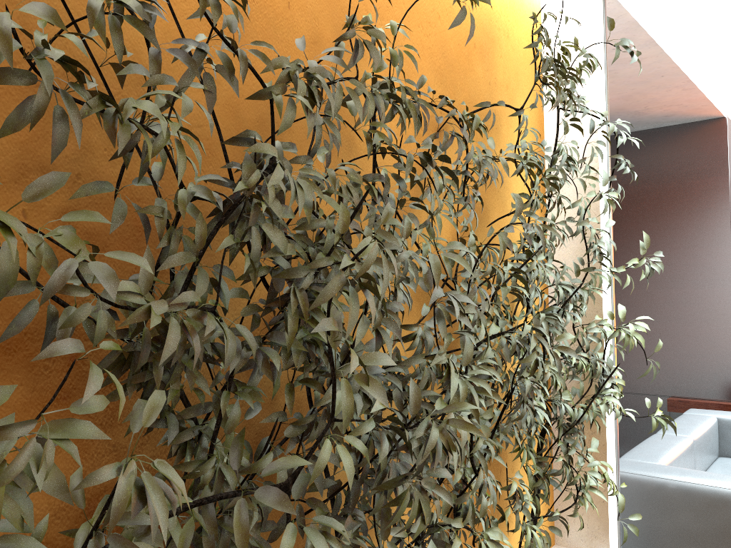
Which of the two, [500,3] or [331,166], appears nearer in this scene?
[331,166]

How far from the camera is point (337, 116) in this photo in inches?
55.5

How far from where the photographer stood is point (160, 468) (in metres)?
0.80

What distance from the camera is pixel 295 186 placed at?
4.11 ft

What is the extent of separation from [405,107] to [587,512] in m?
2.16

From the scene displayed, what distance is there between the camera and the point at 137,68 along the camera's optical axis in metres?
1.06

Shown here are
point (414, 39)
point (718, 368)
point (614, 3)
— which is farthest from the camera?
point (718, 368)

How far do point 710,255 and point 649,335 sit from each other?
86 cm

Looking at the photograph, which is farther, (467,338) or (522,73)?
(522,73)

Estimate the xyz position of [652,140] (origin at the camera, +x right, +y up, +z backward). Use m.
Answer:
(2.58, 1.20, -5.69)

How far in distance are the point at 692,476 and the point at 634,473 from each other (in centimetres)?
26

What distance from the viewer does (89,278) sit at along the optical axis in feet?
3.58

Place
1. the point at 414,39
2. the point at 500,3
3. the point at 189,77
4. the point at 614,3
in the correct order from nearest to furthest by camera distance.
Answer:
the point at 189,77
the point at 414,39
the point at 500,3
the point at 614,3

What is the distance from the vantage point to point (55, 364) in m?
1.18

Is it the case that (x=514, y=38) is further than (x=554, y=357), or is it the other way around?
(x=514, y=38)

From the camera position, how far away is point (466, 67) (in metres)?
2.42

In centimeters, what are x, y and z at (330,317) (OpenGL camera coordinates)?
(-6, -7, -107)

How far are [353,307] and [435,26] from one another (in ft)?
5.17

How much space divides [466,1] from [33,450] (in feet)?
7.42

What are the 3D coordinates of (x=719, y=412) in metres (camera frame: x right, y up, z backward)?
(2.55, -0.99, -4.56)

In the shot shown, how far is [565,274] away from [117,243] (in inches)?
68.5

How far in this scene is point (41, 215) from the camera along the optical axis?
1168mm

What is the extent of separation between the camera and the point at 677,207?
18.2 ft
